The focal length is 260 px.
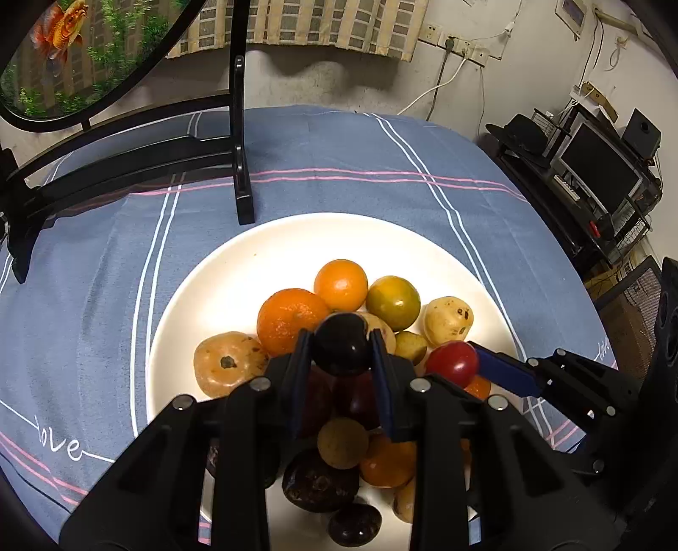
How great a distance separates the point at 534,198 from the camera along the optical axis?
0.739m

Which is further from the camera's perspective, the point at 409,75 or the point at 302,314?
the point at 409,75

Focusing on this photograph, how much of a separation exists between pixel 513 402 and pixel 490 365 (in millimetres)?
61

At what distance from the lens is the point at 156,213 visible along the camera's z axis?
0.222 meters

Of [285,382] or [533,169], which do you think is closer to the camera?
[285,382]

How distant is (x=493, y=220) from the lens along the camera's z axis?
0.281 meters

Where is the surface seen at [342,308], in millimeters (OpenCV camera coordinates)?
(2, 26, 167)

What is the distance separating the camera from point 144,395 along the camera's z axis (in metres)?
0.126

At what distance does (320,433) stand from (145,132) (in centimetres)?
49.2

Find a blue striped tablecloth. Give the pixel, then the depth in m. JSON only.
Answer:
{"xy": [339, 170], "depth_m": 0.286}

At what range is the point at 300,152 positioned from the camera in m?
0.301

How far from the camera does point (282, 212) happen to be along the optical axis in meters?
0.245

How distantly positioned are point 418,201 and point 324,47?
2.382ft

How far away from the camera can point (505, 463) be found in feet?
0.133

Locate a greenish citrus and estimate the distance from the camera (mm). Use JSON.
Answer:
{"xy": [393, 302], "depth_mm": 163}

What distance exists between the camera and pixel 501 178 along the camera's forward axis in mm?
362

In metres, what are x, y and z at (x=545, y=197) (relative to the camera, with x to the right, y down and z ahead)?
(0.775, -0.268, 0.718)

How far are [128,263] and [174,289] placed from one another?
2.48 inches

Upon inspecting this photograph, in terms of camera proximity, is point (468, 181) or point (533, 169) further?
point (533, 169)
